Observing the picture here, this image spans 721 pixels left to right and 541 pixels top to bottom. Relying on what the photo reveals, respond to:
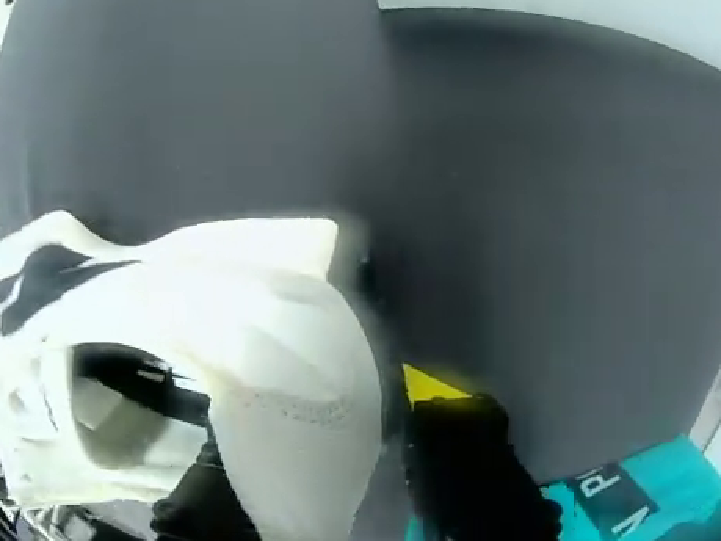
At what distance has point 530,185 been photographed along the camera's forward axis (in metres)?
0.134

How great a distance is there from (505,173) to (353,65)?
83 millimetres

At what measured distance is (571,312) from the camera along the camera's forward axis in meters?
0.150

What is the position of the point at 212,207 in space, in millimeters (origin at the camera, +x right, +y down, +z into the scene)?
(-72, -29, 147)

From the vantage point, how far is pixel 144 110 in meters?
0.135

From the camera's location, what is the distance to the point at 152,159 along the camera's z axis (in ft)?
0.466

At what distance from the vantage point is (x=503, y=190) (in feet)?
0.445

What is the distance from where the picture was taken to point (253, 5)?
0.117 meters

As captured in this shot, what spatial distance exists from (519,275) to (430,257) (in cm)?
4.6

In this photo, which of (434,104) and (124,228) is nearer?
(434,104)

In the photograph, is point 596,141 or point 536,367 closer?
point 596,141

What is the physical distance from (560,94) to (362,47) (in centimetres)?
9.6

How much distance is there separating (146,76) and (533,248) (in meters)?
0.221

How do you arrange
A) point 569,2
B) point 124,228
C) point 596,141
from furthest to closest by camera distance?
point 124,228, point 596,141, point 569,2

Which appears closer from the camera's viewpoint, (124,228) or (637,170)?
(637,170)

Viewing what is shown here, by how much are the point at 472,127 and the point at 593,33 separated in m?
0.096

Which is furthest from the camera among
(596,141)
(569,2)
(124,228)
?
(124,228)

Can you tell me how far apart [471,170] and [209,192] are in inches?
4.82

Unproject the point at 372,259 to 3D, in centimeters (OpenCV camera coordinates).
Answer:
(0.5, -0.5, 14.9)

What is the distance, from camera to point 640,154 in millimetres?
122

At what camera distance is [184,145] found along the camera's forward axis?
13.9 centimetres

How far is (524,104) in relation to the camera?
0.123m

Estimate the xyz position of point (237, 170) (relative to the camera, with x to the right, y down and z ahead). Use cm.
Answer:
(-5.7, -4.6, 14.1)
